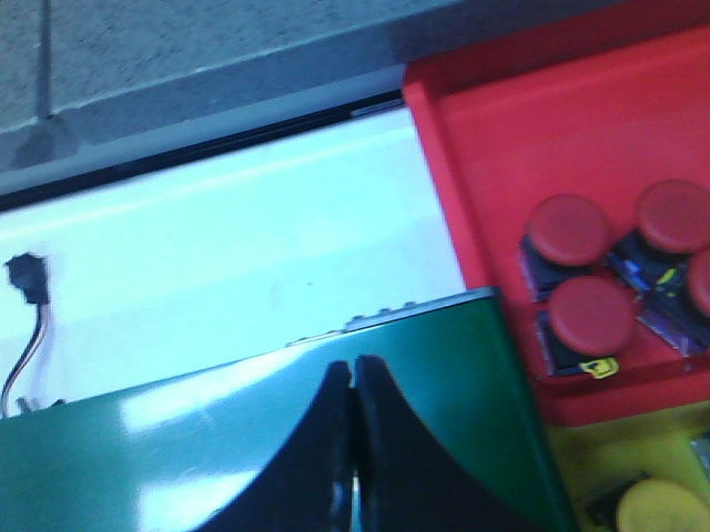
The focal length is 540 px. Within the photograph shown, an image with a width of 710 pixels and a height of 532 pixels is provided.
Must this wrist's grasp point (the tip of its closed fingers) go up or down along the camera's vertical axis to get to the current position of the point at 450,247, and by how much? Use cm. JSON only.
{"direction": "up", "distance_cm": 3.5}

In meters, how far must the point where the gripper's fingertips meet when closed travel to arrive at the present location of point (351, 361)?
0.15

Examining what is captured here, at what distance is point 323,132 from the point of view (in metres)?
0.40

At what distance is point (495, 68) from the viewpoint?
37.4 cm

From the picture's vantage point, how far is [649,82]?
367 millimetres

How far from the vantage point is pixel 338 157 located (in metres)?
0.39

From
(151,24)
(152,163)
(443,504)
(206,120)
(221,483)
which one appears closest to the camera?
(443,504)

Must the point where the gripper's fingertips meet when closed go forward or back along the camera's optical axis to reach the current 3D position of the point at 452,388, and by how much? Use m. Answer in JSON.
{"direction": "forward", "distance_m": 0.140}

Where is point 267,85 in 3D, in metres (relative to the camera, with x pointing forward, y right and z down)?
(0.338, -0.052, -0.103)

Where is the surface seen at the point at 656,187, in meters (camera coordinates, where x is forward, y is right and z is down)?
(0.266, 0.147, -0.032)

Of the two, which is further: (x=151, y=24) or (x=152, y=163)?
(x=152, y=163)

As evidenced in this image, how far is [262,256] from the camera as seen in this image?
375mm

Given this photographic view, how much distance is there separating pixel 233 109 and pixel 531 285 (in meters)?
0.23

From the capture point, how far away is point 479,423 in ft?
0.82

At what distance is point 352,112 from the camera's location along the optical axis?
40.3 cm

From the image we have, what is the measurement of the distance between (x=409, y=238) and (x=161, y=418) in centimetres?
18.4

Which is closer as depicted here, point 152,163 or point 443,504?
point 443,504

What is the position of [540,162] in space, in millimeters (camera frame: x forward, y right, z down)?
(361, 124, -60)

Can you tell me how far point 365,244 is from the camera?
0.36 metres

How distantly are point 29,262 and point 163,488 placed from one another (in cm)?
21.3

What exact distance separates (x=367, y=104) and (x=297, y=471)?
0.36m

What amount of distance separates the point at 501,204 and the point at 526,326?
8.1cm

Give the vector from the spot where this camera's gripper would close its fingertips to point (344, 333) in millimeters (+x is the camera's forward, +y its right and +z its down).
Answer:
(158, -7, 8)

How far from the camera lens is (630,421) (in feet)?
0.94

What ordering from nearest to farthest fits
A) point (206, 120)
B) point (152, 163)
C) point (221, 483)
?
point (221, 483), point (206, 120), point (152, 163)

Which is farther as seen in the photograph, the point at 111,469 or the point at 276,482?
the point at 111,469

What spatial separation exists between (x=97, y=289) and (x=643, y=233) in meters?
0.34
